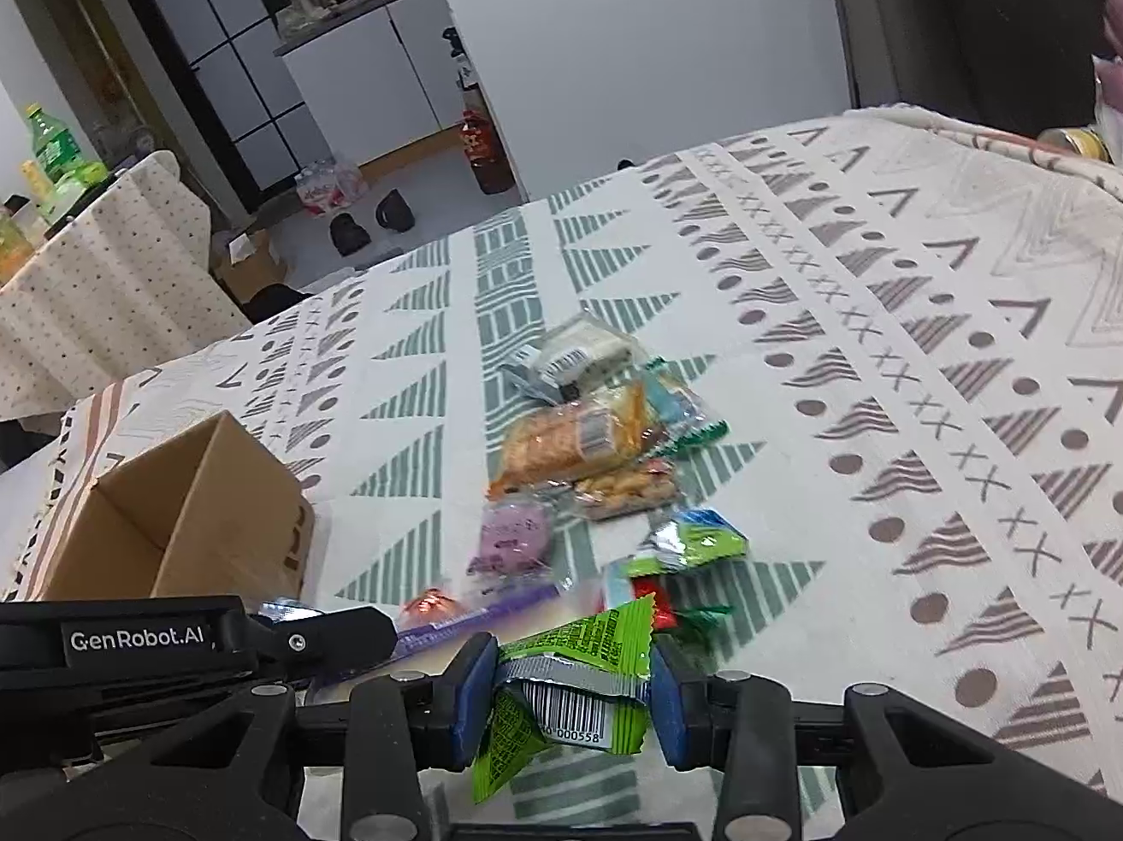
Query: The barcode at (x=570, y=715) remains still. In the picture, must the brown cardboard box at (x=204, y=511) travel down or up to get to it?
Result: down
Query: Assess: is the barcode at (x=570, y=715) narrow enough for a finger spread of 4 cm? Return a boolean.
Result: true
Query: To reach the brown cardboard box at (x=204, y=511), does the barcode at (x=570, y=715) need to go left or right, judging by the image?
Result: left
